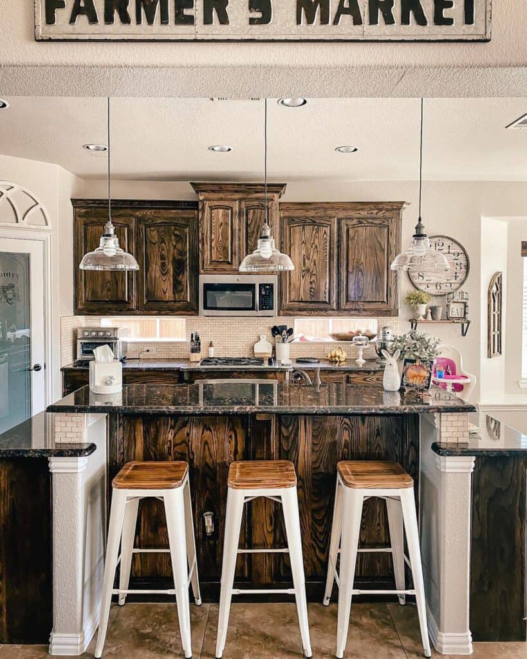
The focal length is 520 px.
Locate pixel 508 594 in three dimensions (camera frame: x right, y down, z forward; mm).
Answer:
(1124, 1214, 2365)

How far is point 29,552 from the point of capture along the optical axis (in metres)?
2.33

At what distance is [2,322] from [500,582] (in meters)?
3.93

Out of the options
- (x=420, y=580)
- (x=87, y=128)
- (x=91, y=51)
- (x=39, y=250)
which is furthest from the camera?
(x=39, y=250)

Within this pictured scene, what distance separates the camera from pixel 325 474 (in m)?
2.68

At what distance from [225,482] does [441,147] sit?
3.07 m

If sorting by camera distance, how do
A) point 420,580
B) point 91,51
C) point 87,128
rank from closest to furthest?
point 91,51, point 420,580, point 87,128

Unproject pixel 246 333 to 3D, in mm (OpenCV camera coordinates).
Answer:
(-172, 43, 5320)

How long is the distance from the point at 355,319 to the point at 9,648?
13.1 feet

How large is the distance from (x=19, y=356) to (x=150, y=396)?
233 centimetres

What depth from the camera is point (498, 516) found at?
2365 mm

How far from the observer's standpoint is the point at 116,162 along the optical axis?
4.55 m

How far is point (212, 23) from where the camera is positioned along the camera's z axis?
5.20 feet

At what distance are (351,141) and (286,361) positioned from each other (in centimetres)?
208

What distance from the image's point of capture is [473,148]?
4121 mm

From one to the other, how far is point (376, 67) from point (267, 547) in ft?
7.34

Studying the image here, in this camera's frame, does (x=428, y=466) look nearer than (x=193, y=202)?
Yes

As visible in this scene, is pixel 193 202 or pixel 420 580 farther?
pixel 193 202

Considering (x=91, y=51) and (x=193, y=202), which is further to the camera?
(x=193, y=202)

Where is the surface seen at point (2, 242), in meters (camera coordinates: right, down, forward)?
(-2.16, -0.71, 4.26)

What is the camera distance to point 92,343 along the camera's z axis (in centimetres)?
492

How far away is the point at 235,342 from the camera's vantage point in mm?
5316

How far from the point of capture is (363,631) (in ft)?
7.93
